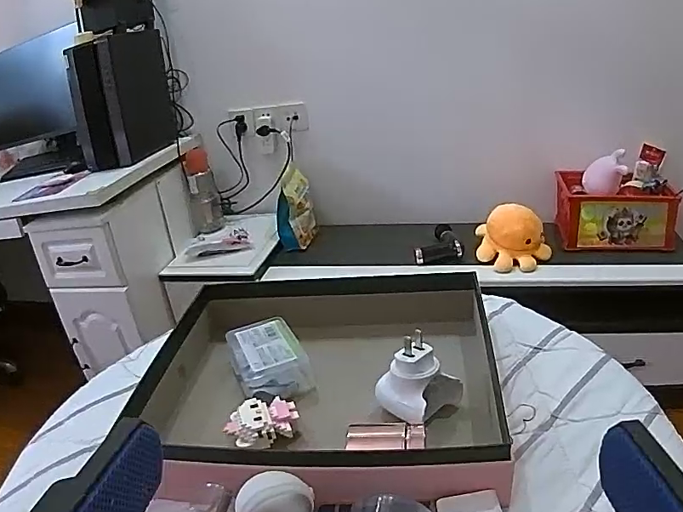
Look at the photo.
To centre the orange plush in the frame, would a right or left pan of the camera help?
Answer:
right
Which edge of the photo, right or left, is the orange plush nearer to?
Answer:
right
